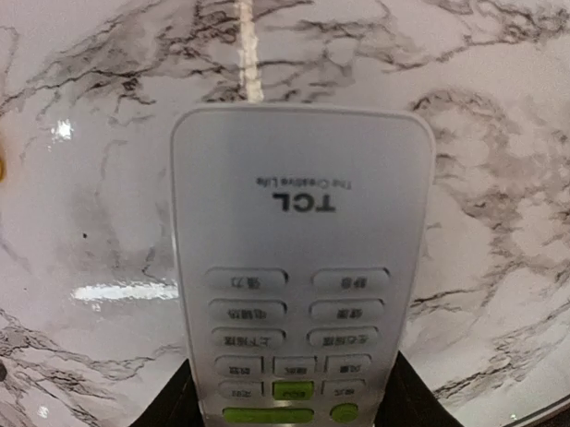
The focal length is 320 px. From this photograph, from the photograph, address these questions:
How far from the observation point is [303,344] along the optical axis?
7.1 centimetres

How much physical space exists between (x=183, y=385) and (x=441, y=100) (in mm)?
117

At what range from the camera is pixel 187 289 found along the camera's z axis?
0.067m

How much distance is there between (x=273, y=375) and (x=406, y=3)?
0.403 ft

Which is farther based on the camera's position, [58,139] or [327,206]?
[58,139]

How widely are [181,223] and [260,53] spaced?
6.2 centimetres

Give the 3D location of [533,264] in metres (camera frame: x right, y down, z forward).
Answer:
(0.106, 0.022, 0.106)

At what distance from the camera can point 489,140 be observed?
0.318 ft

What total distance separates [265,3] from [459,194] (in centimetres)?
9.3

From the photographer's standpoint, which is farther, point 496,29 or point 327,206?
point 496,29

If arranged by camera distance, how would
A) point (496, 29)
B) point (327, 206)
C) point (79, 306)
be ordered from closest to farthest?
point (327, 206), point (496, 29), point (79, 306)

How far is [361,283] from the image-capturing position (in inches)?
2.66

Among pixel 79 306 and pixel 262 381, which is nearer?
pixel 262 381

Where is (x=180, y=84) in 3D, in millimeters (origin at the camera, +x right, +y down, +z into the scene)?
(-34, -42, 94)

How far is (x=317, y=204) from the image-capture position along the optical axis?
0.205 feet

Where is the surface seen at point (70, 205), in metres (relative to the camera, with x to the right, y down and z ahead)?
(-0.081, -0.003, 0.102)

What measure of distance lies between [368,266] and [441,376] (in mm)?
94

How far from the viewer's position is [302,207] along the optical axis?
2.46 inches

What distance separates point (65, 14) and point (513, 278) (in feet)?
0.690

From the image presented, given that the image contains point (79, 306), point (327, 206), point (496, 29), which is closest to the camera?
point (327, 206)

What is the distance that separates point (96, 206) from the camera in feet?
0.335

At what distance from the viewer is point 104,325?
0.368 ft

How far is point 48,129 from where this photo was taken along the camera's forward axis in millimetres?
96
